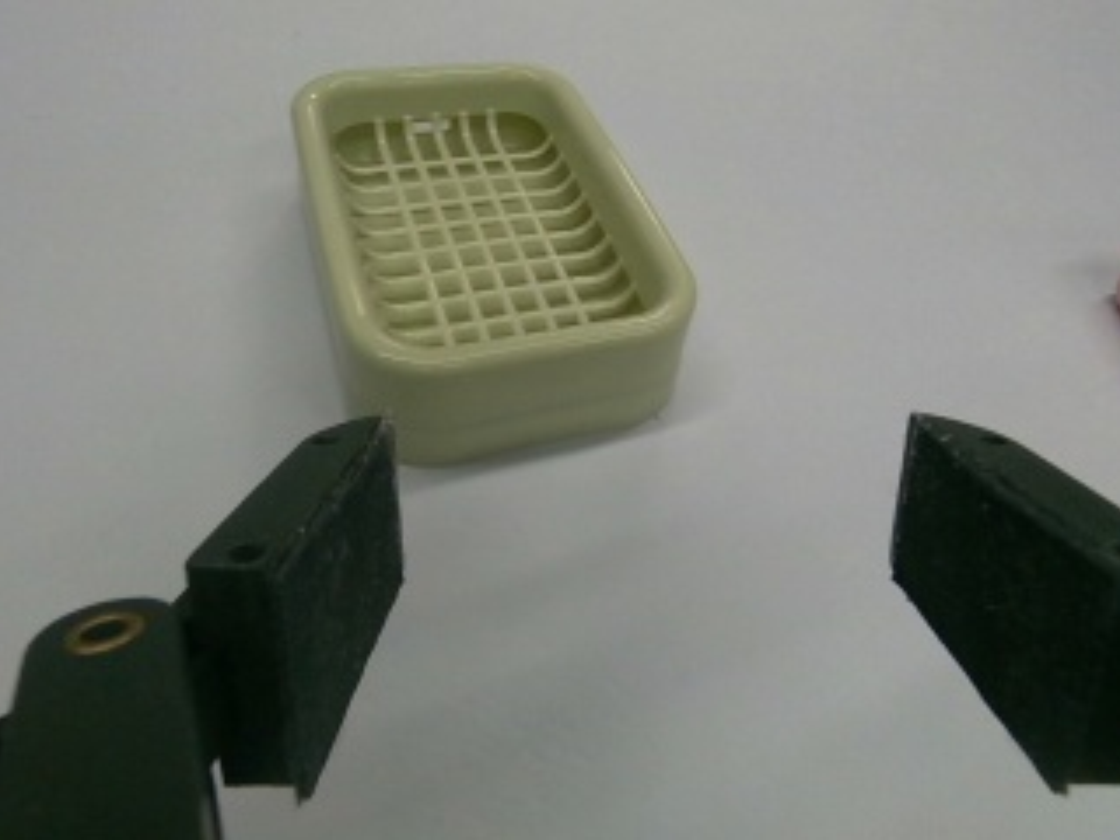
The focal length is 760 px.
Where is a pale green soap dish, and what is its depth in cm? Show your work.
Position in the image: (505, 274)
Endpoints: (324, 282), (653, 214)
Size in pixels = sqrt((653 - 324)^2 + (282 - 214)^2) = 336 px
Actual size ≈ 8.3 cm
Distance from the camera = focal length * actual size / size in pixels = 760 * 8.3 / 336 = 18.8 cm
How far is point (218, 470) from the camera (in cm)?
17.3
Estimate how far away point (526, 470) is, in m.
0.183
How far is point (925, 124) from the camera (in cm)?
31.2
